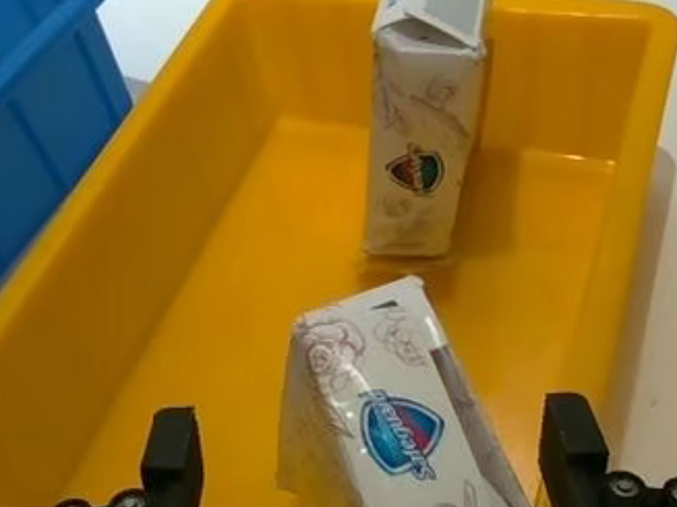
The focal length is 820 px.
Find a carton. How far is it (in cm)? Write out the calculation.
Pixel: (429, 46)
Endpoints: (375, 80), (480, 91)
Size in the image = √((480 − 375)² + (91 − 80)²) = 106 px
Physical size ≈ 3.2 cm
Distance from the camera = focal length × physical size ÷ size in the image = 820 × 3.2 ÷ 106 = 24.8 cm
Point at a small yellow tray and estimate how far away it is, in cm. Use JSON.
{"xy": [214, 224], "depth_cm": 34.1}
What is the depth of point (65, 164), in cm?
36.9
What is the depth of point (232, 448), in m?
0.284
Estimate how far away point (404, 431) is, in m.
0.164
